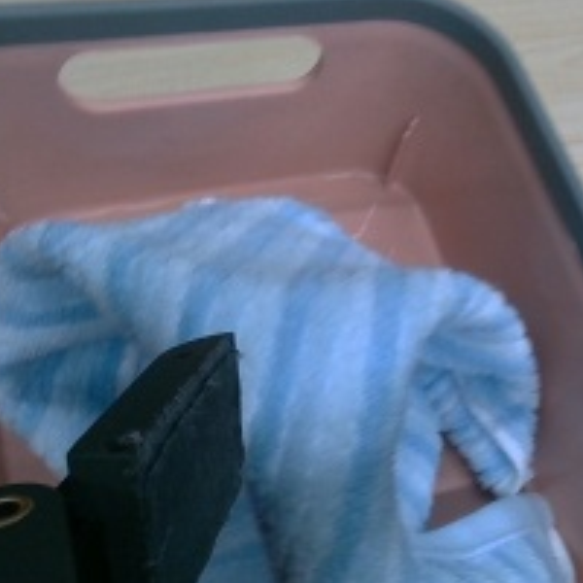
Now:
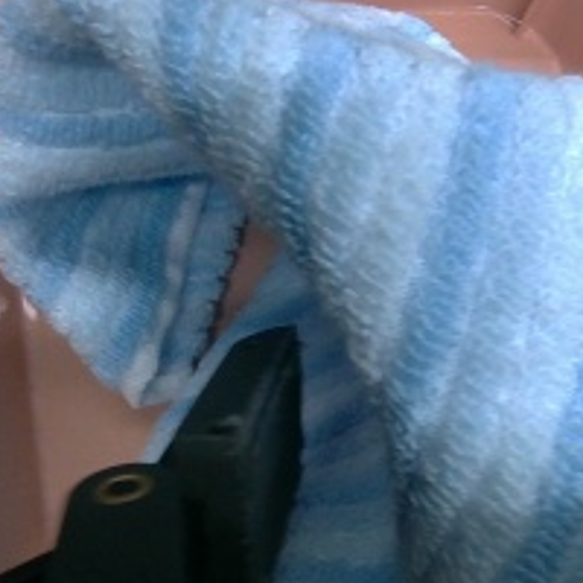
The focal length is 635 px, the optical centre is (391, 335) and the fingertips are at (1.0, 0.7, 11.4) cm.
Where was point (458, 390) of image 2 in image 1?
[283, 472]
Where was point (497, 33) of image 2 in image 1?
[367, 189]
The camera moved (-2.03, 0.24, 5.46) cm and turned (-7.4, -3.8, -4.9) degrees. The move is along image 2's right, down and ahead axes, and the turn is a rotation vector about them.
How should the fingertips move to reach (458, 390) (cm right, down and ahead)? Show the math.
In image 1: (283, 472)
Lens distortion: small
Without the rotation = (283, 472) rotated by (7.4, 3.8, 4.9) degrees = (320, 380)
Disparity in x = 320 - 458 = -138 px
Pixels from centre = 320 - 391 = -71 px
Depth = (focal length · move right - pixels from centre · move ahead) / disparity = (635 · (-2.03) - (-71) · 5.46) / (-138) = (-1289.05 - (-387.66)) / (-138) = -901.39 / (-138) = 6.5 cm
Right of the camera = (x - centre x) · depth / focal length = (458 - 391) · 6.5 / 635 = 0.7 cm
Down from the camera = (y - centre y) · depth / focal length = (390 - 335) · 6.5 / 635 = 0.6 cm
Offset = (right, down, depth) - fingertips = (0.7, 0.6, 6.5) - (1.0, 0.7, 11.4) = (-0.3, -0.1, -4.9) cm
Between the fingers? maybe
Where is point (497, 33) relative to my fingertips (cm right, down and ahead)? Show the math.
In image 1: (367, 189)
Lens distortion: small
Without the rotation = (367, 189) rotated by (7.4, 3.8, 4.9) degrees = (426, 100)
Disparity in x = 426 - 497 = -71 px
Pixels from centre = 426 - 391 = 35 px
Depth = (focal length · move right - pixels from centre · move ahead) / disparity = (635 · (-2.03) - 35 · 5.46) / (-71) = (-1289.05 - 191.1) / (-71) = -1480.15 / (-71) = 20.8 cm
Right of the camera = (x - centre x) · depth / focal length = (497 - 391) · 20.8 / 635 = 3.5 cm
Down from the camera = (y - centre y) · depth / focal length = (33 - 335) · 20.8 / 635 = -9.9 cm
Offset = (right, down, depth) - fingertips = (3.5, -9.9, 20.8) - (1.0, 0.7, 11.4) = (2.5, -10.6, 9.4) cm
Between the fingers? no
